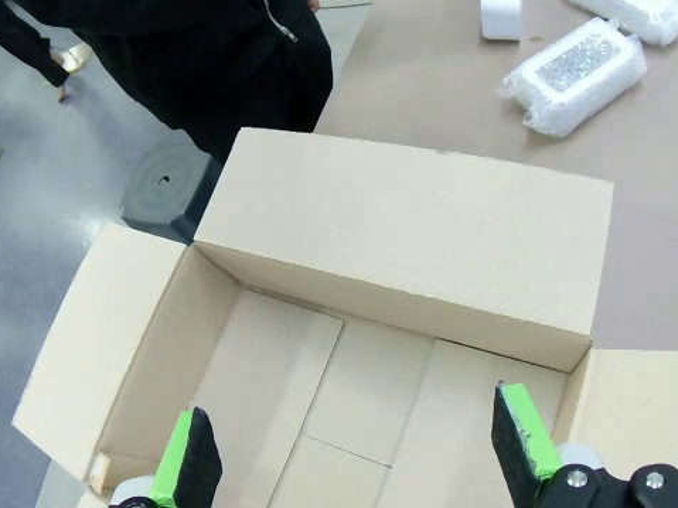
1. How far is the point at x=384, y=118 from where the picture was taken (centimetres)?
about 58.6 cm
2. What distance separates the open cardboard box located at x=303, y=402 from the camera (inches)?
about 18.5 in
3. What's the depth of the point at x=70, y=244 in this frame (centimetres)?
about 198.1 cm
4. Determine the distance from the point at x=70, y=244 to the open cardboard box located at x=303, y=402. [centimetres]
about 188.6 cm
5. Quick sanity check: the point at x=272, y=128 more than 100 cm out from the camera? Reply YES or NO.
NO
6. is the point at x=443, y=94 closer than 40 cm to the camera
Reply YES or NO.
NO
